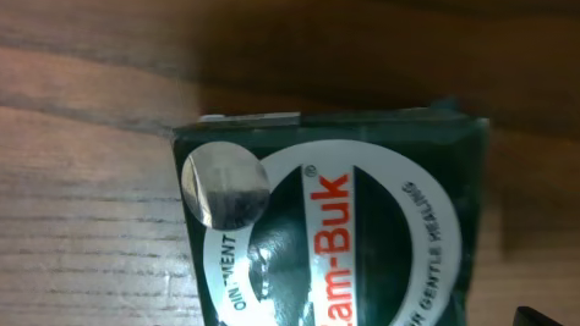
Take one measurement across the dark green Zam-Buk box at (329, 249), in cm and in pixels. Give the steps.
Real size ≈ 5.7 cm
Edge pixels: (192, 255), (474, 243)
Size in pixels = √((474 − 192)² + (255 − 243)²) = 282 px
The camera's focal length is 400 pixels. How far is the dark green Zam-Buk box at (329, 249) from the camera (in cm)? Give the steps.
Distance = focal length × real size ÷ size in pixels = 400 × 5.7 ÷ 282 = 8.1 cm
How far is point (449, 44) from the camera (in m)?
0.094
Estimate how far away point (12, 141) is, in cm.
9.8
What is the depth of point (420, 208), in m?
0.078
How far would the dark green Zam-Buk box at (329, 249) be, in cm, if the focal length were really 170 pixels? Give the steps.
Distance = focal length × real size ÷ size in pixels = 170 × 5.7 ÷ 282 = 3.4 cm
